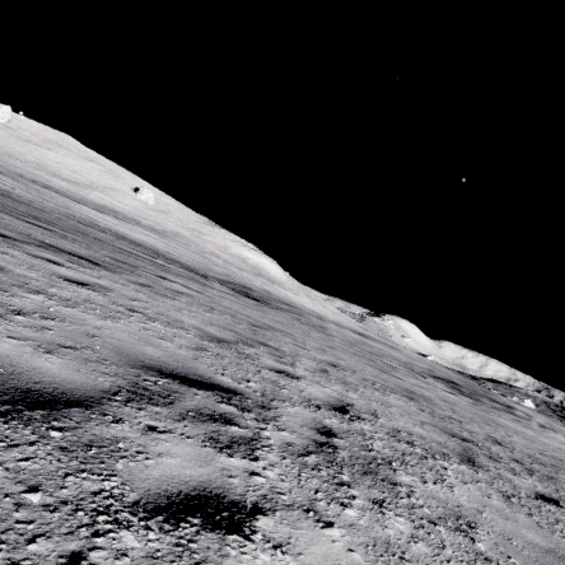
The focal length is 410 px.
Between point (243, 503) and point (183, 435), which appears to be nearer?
point (243, 503)

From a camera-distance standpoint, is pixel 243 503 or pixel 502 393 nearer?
pixel 243 503

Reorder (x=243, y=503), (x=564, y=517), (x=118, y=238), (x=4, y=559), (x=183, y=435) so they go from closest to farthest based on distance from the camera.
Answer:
(x=4, y=559), (x=243, y=503), (x=183, y=435), (x=564, y=517), (x=118, y=238)

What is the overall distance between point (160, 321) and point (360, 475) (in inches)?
142

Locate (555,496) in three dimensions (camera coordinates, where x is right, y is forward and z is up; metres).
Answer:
(4.15, 5.93, -3.29)

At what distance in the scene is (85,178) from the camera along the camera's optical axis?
63.5m

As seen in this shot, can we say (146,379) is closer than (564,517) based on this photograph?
Yes

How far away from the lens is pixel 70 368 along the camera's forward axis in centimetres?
284

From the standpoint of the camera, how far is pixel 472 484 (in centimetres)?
456

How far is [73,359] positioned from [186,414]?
96 cm

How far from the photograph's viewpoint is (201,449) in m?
2.49

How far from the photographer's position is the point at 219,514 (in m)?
1.91

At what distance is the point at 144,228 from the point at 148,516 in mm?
46900

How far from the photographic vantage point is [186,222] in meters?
76.6

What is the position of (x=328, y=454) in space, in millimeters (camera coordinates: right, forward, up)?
(403, 3415, -1518)

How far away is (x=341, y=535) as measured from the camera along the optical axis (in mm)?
2212

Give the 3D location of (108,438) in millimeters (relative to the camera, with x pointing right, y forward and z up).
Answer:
(-958, 2155, -868)

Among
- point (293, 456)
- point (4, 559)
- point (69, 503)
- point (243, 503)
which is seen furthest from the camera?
point (293, 456)

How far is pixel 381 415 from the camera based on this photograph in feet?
20.1

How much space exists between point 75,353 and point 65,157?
7547 centimetres

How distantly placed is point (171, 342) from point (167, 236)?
48.5 m

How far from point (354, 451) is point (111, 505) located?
2705mm

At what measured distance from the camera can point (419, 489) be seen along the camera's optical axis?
11.7 ft
